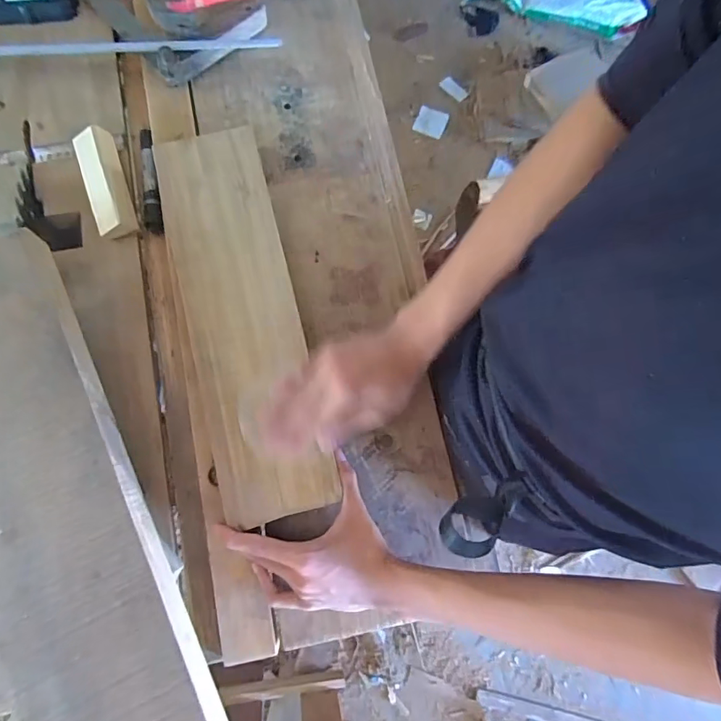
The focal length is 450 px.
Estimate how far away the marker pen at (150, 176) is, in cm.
54.4
